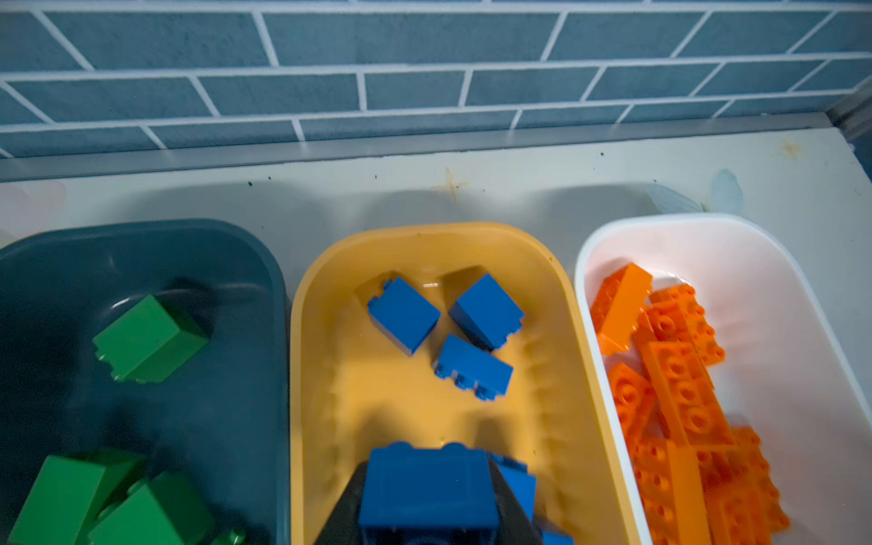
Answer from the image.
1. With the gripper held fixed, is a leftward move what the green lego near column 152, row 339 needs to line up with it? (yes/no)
No.
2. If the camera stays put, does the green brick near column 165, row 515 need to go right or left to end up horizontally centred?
Right.
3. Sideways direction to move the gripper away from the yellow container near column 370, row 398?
Right.
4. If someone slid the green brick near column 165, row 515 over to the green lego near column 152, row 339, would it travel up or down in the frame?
Up.
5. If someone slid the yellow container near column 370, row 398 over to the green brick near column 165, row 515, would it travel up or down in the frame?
Down.
